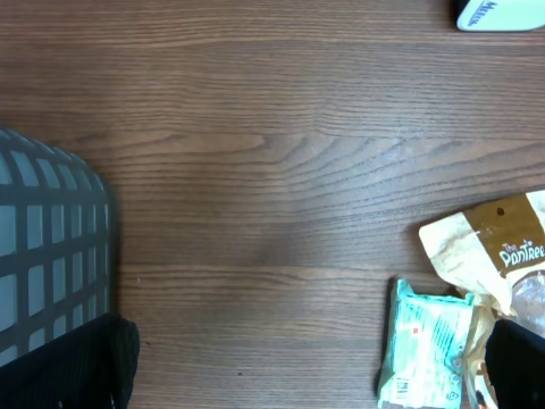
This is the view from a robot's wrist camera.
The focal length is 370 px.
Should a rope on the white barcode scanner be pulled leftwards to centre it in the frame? yes
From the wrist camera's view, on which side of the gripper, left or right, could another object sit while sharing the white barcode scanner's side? right
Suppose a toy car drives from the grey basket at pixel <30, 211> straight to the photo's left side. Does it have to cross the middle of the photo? no
